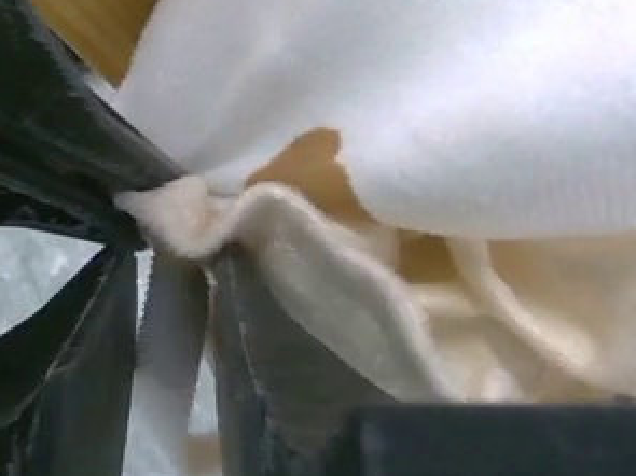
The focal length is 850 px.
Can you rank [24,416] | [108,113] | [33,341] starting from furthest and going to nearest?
1. [108,113]
2. [33,341]
3. [24,416]

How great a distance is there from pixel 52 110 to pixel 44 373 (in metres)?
0.04

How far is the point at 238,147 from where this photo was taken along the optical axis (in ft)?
0.49

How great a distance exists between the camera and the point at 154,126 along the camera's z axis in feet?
0.52

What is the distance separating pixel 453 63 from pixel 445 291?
3.4 cm

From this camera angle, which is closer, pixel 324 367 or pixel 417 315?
pixel 324 367

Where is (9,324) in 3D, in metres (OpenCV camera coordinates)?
(-0.110, 0.031, 0.295)

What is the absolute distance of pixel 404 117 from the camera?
127 mm

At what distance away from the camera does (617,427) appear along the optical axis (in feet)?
0.12

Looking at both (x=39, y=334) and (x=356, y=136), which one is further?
(x=356, y=136)

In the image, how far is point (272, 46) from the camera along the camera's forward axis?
147 mm

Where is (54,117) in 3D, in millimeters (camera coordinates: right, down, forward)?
(-35, -16, 110)

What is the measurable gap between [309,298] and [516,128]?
0.04m

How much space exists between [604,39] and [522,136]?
1.6 centimetres

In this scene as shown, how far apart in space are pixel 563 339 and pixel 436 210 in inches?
0.95

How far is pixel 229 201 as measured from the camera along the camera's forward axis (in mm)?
142

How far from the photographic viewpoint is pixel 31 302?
0.970 feet

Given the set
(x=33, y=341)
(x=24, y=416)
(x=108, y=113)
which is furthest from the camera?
(x=108, y=113)

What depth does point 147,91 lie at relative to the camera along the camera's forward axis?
16.0cm

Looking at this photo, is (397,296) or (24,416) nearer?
(24,416)

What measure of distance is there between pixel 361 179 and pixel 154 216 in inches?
1.38

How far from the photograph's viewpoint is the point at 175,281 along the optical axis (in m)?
0.14

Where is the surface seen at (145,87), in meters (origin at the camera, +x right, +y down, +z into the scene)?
(-0.033, -0.029, 0.161)
